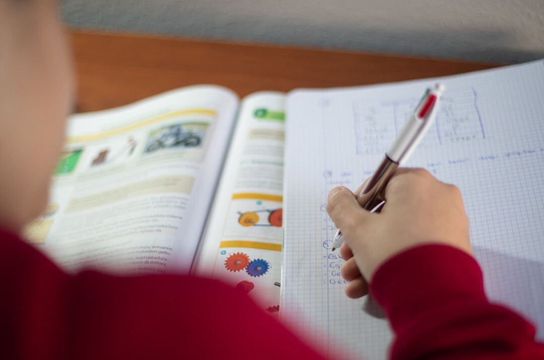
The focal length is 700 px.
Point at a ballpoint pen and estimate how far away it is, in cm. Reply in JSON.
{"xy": [398, 153], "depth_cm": 46.4}
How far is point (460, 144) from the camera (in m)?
0.574
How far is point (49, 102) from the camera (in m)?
0.417
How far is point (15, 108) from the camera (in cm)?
39.8
